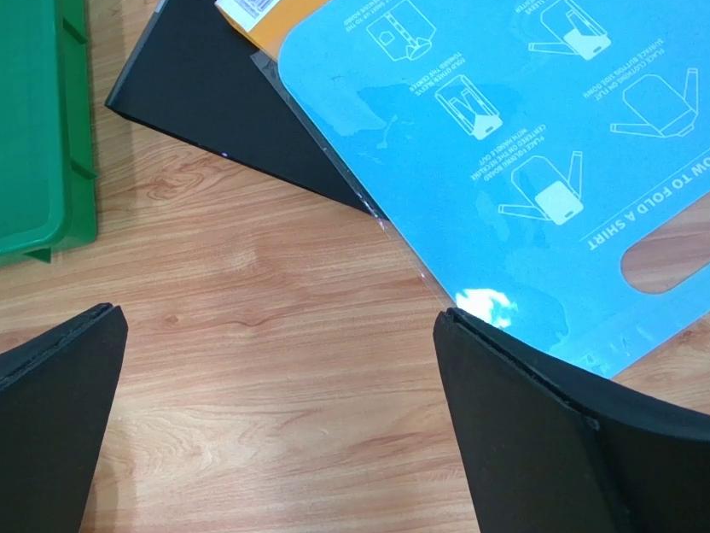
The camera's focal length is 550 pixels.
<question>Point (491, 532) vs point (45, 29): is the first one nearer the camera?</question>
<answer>yes</answer>
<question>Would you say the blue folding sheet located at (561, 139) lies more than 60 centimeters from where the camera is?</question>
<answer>no</answer>
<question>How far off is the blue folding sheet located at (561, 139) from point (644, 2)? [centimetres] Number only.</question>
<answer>10.4</answer>
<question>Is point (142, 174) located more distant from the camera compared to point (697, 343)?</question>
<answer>yes</answer>
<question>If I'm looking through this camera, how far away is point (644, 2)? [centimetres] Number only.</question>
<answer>36.7</answer>
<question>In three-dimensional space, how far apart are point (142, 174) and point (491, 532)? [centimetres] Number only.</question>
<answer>36.6</answer>
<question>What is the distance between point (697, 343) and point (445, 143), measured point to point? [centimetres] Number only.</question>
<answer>18.1</answer>
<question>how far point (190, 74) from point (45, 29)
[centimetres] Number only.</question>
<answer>11.0</answer>
